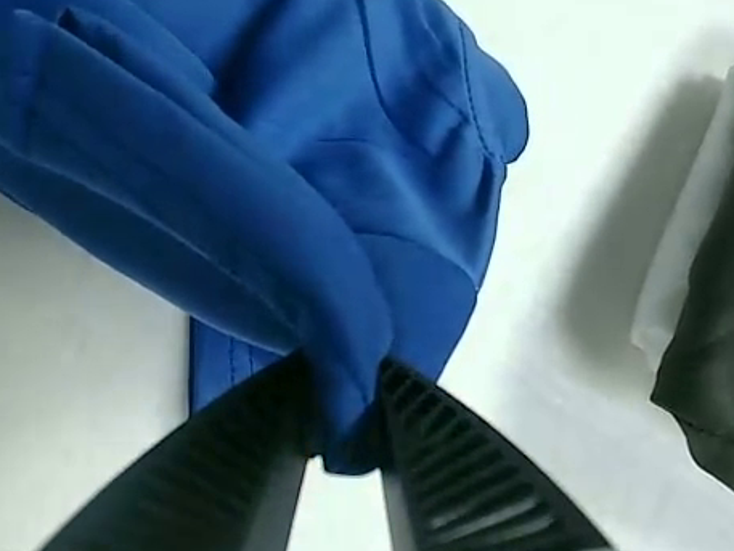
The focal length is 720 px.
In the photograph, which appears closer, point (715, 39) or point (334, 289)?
point (334, 289)

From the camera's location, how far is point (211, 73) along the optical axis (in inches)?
8.19

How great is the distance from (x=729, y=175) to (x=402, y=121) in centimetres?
11.4

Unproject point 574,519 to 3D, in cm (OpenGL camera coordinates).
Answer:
(2.6, -3.0, -9.0)

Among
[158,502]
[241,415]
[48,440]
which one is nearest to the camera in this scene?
[158,502]

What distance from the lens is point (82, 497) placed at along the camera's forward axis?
209 mm

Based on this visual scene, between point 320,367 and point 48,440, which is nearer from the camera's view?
point 320,367

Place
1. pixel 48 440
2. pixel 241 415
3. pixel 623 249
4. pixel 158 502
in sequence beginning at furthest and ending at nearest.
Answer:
pixel 623 249 > pixel 48 440 > pixel 241 415 > pixel 158 502

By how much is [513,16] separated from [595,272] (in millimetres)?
98

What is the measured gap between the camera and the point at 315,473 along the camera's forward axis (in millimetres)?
224

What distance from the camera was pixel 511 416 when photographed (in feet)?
0.79

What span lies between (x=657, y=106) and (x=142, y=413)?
8.31 inches

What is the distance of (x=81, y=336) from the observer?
214mm

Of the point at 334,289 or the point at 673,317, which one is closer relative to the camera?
the point at 334,289

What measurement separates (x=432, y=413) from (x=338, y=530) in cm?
11.9

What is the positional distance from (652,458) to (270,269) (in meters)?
0.17

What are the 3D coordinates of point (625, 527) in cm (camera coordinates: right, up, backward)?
(8.7, -8.4, -24.2)

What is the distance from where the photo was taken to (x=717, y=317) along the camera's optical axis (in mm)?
206

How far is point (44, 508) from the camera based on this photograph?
206 millimetres

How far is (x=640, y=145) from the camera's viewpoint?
0.27m

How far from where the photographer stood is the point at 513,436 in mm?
239

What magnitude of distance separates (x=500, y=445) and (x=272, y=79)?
0.14 meters

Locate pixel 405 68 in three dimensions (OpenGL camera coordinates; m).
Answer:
(0.012, 0.064, -0.221)
